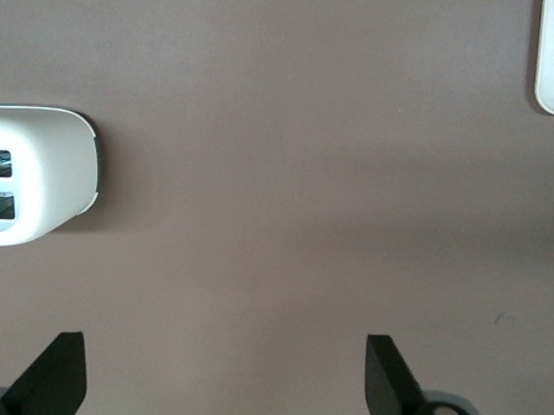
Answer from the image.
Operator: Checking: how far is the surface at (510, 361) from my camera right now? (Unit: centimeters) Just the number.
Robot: 68
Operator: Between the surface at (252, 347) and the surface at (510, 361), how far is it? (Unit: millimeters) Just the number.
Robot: 354
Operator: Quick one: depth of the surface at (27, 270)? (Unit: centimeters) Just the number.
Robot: 62
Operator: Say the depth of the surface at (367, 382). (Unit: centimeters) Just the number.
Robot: 15
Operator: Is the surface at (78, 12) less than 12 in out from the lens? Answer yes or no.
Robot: no
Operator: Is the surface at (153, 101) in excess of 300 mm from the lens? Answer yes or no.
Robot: yes
